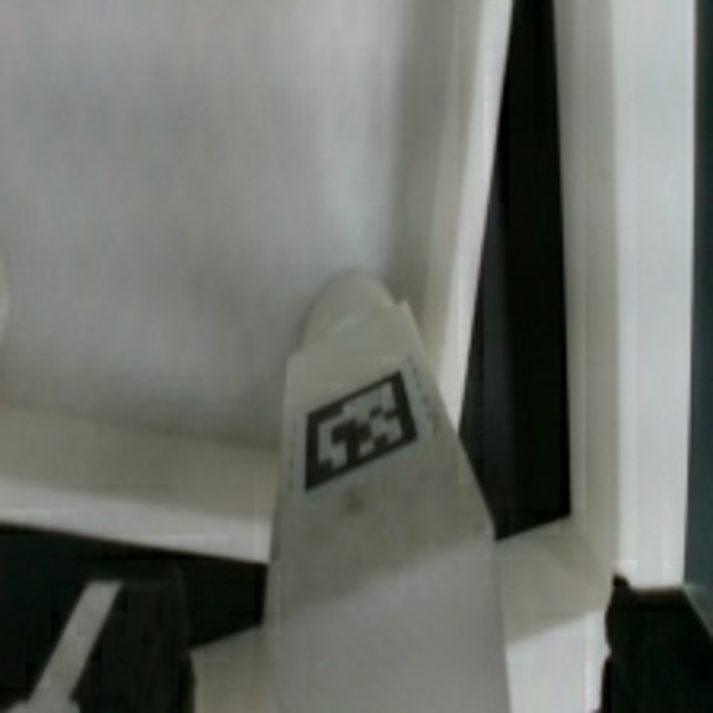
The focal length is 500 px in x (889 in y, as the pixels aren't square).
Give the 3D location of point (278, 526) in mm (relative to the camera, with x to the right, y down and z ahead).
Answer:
(-13, 15, 76)

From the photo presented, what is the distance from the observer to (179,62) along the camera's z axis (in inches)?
5.36

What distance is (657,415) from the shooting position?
13.7cm

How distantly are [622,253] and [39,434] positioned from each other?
0.528 feet

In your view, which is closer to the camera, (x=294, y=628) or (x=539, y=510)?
(x=294, y=628)

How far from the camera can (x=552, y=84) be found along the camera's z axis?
0.147 metres

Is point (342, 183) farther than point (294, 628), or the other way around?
point (342, 183)

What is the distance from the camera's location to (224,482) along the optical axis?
147 mm

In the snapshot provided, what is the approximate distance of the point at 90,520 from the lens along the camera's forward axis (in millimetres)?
133

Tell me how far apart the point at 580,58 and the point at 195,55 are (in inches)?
4.00

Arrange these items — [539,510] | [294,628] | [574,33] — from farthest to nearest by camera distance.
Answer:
[539,510], [574,33], [294,628]

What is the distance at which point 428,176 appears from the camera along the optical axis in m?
0.147

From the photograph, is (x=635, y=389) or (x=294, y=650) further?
(x=635, y=389)

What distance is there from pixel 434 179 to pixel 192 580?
0.106 m

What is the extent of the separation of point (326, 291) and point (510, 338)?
59 mm

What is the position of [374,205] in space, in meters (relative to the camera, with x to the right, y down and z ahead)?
(0.004, -0.024, 0.147)

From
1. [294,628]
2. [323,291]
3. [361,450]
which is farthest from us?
[323,291]

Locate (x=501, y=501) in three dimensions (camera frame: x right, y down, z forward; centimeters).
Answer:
(4.7, 2.9, 17.0)

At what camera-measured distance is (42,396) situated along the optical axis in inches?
5.89

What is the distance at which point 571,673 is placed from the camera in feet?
0.489

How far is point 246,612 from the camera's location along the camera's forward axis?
16.9 centimetres
